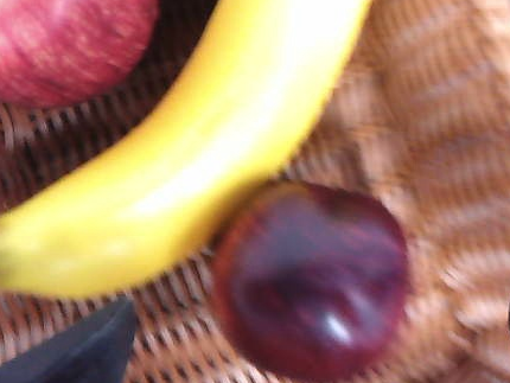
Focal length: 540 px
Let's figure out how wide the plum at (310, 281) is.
0.055 meters
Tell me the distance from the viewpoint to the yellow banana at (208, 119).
0.155 meters
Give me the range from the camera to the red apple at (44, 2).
0.132 meters
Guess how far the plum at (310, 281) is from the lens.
0.137 meters
